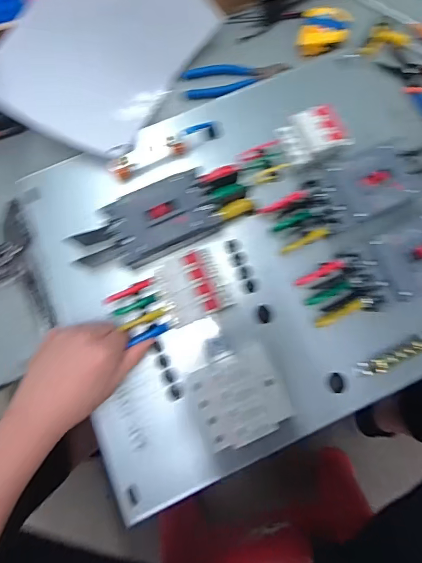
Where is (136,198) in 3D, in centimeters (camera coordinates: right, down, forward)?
(-8.6, -9.9, 45.5)

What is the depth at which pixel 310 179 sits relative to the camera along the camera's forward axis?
1.605ft

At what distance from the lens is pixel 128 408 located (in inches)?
19.91

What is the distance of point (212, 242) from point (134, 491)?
286mm

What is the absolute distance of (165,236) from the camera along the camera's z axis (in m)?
0.47

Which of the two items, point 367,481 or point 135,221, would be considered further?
point 367,481

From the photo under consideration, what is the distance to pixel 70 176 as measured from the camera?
0.52 metres

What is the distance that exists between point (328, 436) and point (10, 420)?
77.0 cm

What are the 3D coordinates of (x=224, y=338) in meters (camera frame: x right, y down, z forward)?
(0.015, 0.061, 0.519)

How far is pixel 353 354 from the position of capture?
0.52 meters

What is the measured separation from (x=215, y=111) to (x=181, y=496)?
1.582 feet

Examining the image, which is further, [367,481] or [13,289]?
[367,481]

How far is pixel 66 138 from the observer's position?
0.53 m

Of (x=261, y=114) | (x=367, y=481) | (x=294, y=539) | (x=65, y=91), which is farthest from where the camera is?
(x=367, y=481)

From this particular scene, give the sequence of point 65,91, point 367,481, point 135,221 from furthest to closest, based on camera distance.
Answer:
point 367,481
point 65,91
point 135,221

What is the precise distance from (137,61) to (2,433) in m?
0.47

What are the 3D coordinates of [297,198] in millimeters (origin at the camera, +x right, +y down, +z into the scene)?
(107, -107, 500)

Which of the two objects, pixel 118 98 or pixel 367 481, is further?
pixel 367 481

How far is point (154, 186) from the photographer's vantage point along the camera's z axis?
456mm

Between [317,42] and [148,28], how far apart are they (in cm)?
25.3

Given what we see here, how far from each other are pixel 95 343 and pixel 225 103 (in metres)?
0.38

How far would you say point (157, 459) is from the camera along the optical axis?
20.01 inches

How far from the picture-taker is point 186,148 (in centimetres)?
52.9
